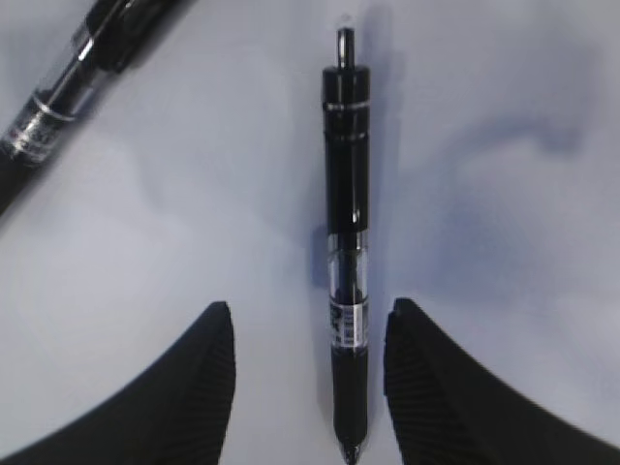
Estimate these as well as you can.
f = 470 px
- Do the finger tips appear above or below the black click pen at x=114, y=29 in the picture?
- Below
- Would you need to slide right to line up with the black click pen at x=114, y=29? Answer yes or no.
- No
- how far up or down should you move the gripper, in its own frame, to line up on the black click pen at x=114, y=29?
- Up by 66mm
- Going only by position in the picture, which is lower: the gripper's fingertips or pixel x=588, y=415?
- Pixel x=588, y=415
